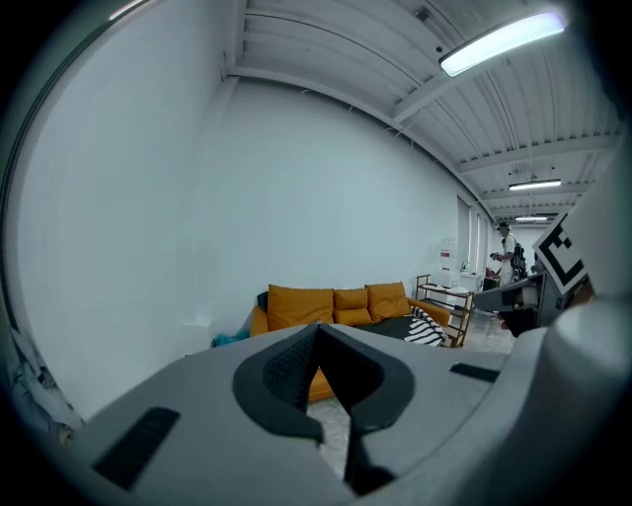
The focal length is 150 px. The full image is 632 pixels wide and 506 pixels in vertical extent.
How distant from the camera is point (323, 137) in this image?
1282 mm

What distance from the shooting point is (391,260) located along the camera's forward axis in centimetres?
162.9

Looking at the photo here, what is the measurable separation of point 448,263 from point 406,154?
1.737 metres

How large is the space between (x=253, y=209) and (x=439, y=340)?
6.347 feet

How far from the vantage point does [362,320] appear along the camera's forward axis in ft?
4.008

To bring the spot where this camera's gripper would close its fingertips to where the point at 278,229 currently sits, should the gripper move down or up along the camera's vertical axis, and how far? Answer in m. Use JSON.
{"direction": "up", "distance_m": 0.239}

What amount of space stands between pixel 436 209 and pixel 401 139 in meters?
1.235

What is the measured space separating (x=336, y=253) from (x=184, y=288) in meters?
1.305

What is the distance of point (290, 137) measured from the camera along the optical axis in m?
1.167

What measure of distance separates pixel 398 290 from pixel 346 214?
3.257 feet

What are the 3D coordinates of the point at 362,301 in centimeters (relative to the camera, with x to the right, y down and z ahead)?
(42.7, 45.0, 129.5)

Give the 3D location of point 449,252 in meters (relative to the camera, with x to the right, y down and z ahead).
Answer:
(2.023, -0.004, 1.817)

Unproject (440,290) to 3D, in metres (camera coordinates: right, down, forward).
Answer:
(1.504, 0.451, 1.466)

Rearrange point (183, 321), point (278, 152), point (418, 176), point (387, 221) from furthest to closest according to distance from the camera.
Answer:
point (418, 176)
point (387, 221)
point (278, 152)
point (183, 321)

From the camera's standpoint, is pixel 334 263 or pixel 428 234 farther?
pixel 428 234

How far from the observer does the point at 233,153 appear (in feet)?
3.285

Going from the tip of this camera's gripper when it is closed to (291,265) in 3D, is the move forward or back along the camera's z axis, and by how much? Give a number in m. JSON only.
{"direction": "forward", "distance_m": 1.117}

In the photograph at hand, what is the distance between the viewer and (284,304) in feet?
3.362

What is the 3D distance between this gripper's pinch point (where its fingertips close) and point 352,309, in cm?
126.5

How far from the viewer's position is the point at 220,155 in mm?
962

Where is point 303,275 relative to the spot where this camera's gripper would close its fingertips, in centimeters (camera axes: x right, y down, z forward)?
(-11.5, 14.0, 115.6)

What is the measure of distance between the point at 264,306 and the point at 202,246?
25.71 inches

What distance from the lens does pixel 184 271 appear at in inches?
35.85

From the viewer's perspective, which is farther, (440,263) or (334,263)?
(440,263)

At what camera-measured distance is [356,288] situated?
146.0cm

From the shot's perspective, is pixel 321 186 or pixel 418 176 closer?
pixel 321 186

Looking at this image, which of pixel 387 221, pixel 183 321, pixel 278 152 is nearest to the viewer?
pixel 183 321
